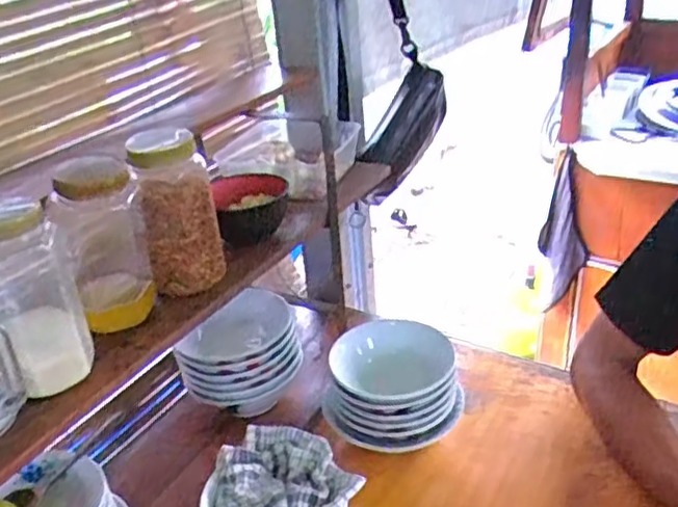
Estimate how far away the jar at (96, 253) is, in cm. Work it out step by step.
Edges: (76, 158), (138, 325)
Physical span ≈ 15.6 cm
Span in the image = √((138 - 76)² + (325 - 158)²) = 178 px
Focal length ≈ 700 px
Distance from the camera = focal length × physical span / span in the image = 700 × 15.6 / 178 = 61.3 cm
